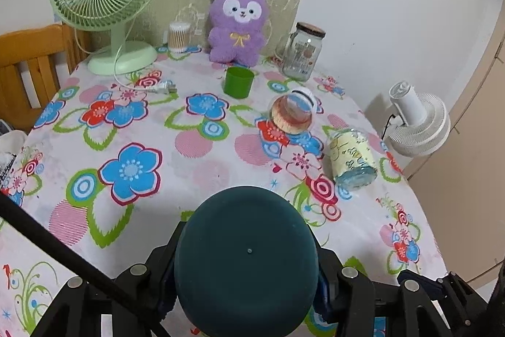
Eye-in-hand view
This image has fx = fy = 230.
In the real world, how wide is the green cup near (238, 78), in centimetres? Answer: 5
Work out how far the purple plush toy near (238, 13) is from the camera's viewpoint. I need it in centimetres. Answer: 43
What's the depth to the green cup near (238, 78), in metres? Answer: 0.38
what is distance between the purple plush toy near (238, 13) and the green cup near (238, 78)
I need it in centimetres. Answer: 20
